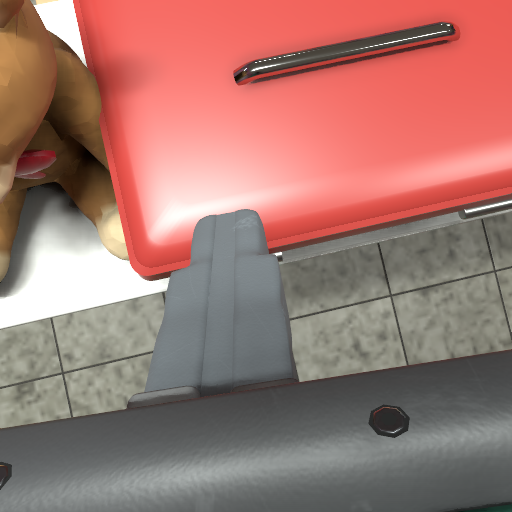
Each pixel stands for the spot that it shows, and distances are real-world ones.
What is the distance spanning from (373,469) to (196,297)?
0.064 meters

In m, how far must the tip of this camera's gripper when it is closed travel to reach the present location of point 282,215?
0.076

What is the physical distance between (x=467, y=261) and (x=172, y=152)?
1.412 meters

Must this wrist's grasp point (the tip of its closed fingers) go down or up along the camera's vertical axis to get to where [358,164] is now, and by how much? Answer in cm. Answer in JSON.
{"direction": "up", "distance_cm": 3.8}

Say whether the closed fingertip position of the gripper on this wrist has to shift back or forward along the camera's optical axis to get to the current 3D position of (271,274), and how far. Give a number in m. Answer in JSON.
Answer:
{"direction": "back", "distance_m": 0.040}

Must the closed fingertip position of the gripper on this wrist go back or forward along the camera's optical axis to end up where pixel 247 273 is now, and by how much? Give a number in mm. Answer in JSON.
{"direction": "back", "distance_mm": 39}

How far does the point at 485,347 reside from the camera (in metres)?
1.448

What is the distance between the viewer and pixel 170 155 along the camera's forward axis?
224mm

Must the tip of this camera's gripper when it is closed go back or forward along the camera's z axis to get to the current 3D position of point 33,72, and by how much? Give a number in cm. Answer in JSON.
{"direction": "forward", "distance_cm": 2.2}

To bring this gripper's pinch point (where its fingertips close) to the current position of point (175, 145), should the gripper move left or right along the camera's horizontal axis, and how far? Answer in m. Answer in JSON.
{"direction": "left", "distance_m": 0.030}

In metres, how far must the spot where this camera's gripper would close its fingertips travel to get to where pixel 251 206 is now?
0.075

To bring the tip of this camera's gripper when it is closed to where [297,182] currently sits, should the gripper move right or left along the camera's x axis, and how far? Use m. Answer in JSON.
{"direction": "right", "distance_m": 0.027}

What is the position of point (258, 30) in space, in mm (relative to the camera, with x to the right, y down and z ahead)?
(1, -107, 229)

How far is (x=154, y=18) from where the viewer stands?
22.7 cm

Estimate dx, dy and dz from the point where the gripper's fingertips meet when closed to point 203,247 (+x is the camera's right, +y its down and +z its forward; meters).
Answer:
(-0.007, 0.003, -0.022)

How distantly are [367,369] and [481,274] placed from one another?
0.452m

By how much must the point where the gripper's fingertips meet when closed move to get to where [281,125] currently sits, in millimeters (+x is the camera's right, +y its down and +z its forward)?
(19, -57, 75)

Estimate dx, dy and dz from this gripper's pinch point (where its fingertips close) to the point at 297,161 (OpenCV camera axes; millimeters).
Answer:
(27, -39, 74)

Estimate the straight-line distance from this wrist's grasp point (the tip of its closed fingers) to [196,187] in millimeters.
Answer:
79

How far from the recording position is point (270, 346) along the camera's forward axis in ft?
0.300
